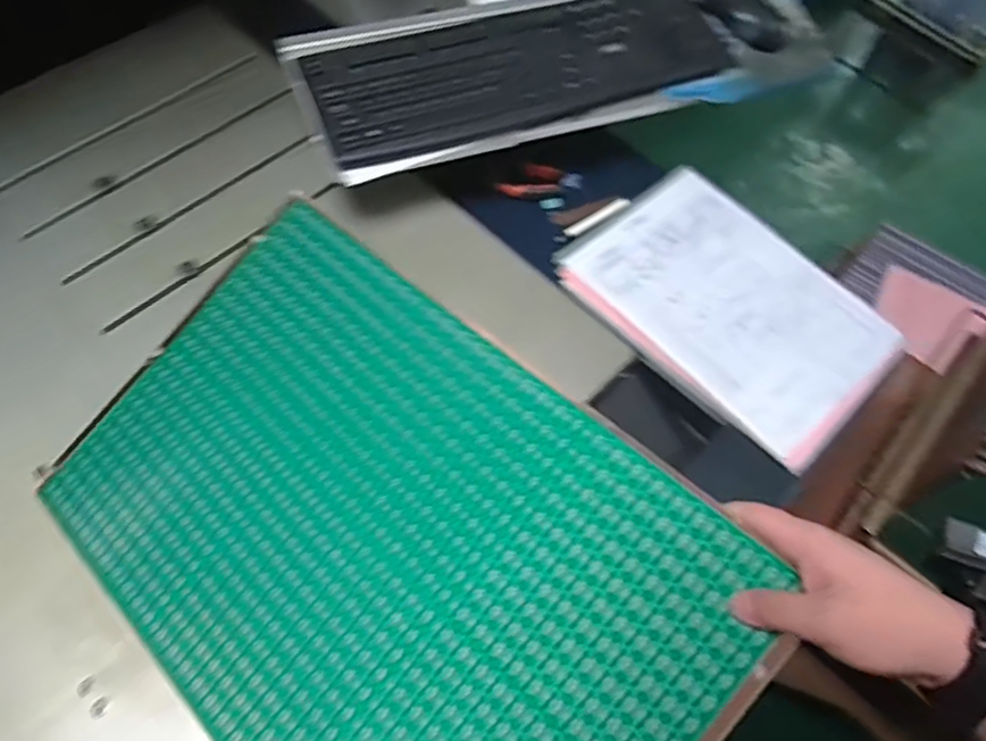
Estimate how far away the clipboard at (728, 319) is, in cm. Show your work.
Endpoints: (605, 221), (850, 413)
True size: about 32.6 cm
Apparent size = sqrt((850 - 605)^2 + (413 - 221)^2) = 311 px
Focal length: about 680 px
Distance = focal length * true size / apparent size = 680 * 32.6 / 311 = 71.3 cm
